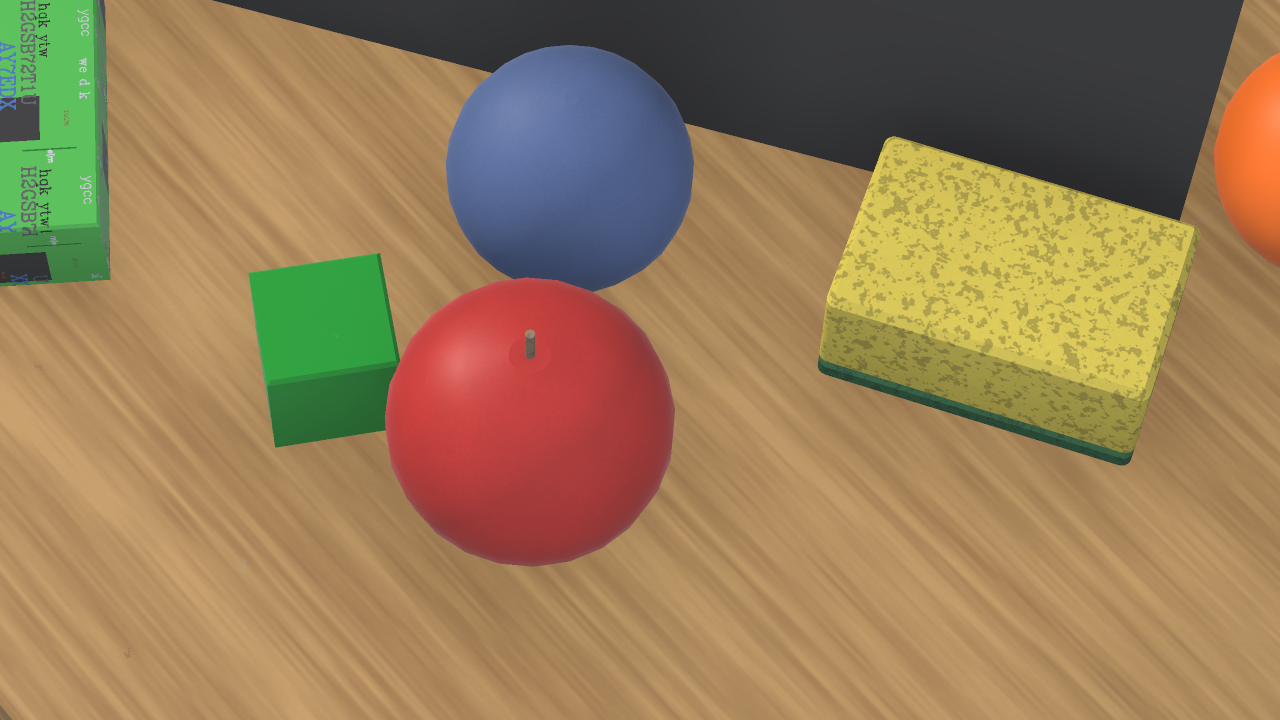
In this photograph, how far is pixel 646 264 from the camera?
37.44 inches

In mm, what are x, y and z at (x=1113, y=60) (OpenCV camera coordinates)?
(123, -78, 922)

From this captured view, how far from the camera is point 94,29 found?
98.1 centimetres

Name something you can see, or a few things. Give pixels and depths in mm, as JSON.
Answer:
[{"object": "sponge", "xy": [1006, 299], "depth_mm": 933}, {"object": "ball", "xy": [570, 167], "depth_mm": 923}]

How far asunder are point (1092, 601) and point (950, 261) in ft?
0.318

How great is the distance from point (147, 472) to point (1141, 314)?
10.48 inches

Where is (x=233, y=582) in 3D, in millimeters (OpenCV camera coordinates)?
(-106, 58, 929)

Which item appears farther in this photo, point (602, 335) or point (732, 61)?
point (732, 61)

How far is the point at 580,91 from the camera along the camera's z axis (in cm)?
92.9

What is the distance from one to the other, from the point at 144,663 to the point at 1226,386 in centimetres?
30.0

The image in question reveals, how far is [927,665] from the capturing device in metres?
0.922

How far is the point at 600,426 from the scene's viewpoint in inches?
34.79

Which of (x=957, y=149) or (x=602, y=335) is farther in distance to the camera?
(x=957, y=149)

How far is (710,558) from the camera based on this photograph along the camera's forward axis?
3.069 feet

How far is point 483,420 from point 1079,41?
7.29 inches

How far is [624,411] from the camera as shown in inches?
34.98

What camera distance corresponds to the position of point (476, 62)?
1.009 meters
